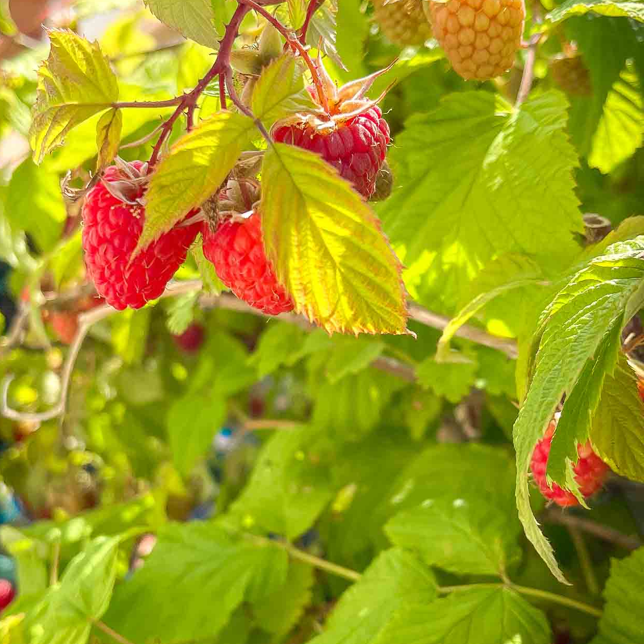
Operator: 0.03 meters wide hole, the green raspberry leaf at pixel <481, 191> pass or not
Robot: No
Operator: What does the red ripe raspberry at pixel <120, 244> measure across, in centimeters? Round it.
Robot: About 2 centimeters
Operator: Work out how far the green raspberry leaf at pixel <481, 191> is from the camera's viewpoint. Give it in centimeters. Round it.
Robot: About 32 centimeters
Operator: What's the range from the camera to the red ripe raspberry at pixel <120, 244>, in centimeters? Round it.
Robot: About 27 centimeters
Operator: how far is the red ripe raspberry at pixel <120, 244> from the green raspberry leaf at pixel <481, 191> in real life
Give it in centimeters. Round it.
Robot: About 9 centimeters
